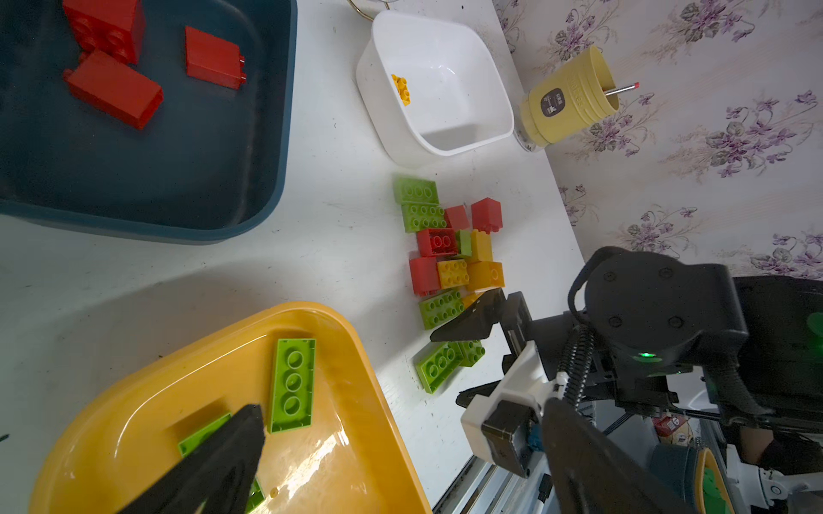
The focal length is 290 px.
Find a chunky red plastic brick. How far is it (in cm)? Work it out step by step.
Position in the image: (215, 61)
Edges: (208, 81), (220, 38)
Size in pixels = sqrt((220 - 208)^2 + (81 - 38)^2) = 45 px
Physical size ≈ 3.6 cm
Distance = focal length * physical size / size in pixels = 290 * 3.6 / 45 = 23.2 cm
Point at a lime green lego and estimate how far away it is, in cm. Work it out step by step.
Position in the image: (292, 375)
Edges: (272, 384), (313, 387)
Size in pixels = sqrt((313 - 272)^2 + (387 - 384)^2) = 41 px
Physical size ≈ 3.1 cm
Distance = focal length * physical size / size in pixels = 290 * 3.1 / 41 = 21.9 cm
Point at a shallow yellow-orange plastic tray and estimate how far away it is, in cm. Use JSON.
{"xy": [338, 464], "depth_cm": 25.0}
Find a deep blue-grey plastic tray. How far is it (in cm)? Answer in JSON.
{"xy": [181, 180], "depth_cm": 22.4}
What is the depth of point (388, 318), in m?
0.32
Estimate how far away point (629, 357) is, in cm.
17.3
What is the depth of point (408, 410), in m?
0.31
